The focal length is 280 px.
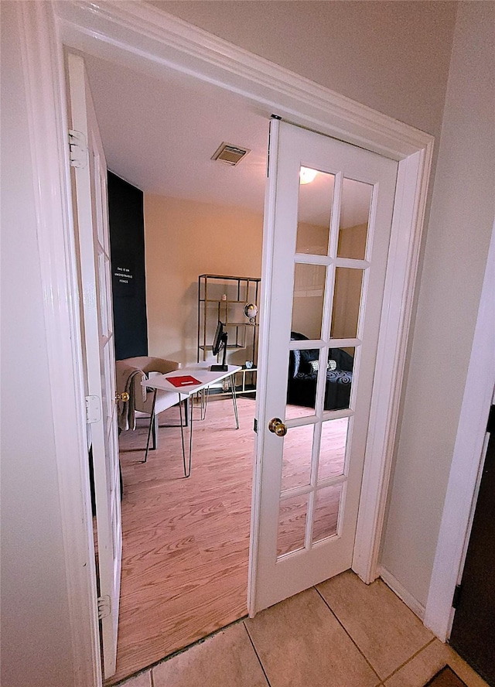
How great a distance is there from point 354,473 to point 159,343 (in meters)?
2.85

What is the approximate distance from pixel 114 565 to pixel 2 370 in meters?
1.02

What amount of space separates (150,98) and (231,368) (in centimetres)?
209

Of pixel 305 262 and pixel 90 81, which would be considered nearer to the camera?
pixel 305 262

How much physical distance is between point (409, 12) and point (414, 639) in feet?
8.03

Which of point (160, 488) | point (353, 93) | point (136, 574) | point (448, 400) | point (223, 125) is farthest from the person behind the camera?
point (160, 488)

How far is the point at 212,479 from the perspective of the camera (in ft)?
7.29

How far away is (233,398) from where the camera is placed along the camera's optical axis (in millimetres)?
3141

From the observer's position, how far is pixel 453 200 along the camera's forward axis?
1.11 metres

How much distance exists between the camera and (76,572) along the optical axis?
0.82m

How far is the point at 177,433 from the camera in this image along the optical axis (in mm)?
2918

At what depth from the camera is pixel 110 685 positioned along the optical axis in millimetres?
1012

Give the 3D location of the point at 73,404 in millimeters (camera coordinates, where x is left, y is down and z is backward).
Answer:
(475, 165, -750)

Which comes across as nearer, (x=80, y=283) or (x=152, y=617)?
(x=80, y=283)

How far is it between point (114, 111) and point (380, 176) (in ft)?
5.29

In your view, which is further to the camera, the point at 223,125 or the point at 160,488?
the point at 160,488

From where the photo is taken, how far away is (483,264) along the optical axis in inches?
40.1

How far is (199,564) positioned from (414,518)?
114 cm

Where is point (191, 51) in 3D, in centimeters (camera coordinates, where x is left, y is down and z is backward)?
(15, -76, -71)

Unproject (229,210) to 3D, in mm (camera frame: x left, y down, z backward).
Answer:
(239, -1752, -3619)

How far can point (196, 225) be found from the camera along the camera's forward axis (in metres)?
3.56

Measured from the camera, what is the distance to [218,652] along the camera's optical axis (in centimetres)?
112

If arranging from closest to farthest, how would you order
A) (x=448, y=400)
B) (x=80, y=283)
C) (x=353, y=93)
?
(x=80, y=283) → (x=353, y=93) → (x=448, y=400)
